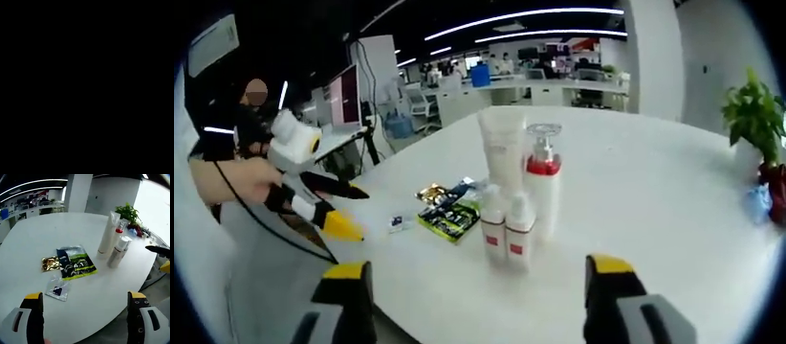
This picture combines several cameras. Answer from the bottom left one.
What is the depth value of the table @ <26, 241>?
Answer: 31.2 centimeters
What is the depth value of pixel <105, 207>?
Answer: 228.0 centimeters
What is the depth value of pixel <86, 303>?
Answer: 17.1 centimeters
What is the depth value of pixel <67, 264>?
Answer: 25.1 centimeters
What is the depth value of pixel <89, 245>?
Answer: 36.2 centimeters
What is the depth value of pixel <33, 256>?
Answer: 25.0 centimeters
